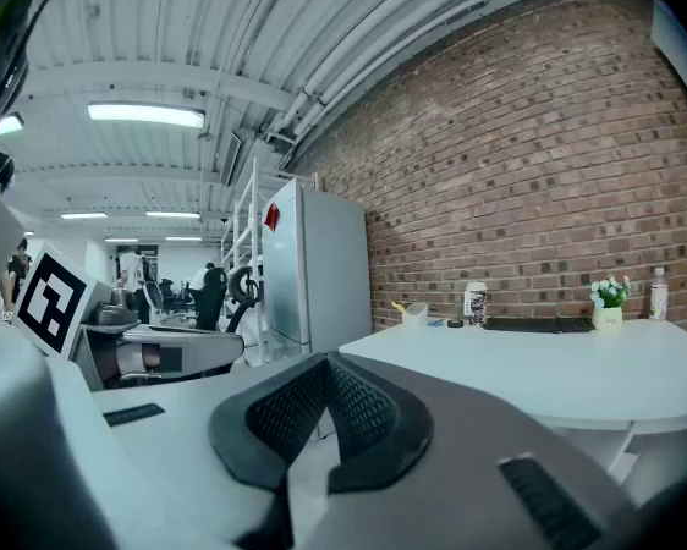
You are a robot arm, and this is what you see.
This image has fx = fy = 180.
Query: Depth reading at the surface at [269, 243] (centimeters)?
Result: The scene depth at the surface at [269, 243] is 106.7 cm.
Query: The surface at [399, 131] is it farther from camera than the surface at [285, 113]? Return a boolean.
Result: false
Query: Determine whether the surface at [423, 351] is positioned farther from the camera than the surface at [440, 216]. Return a boolean.
Result: false
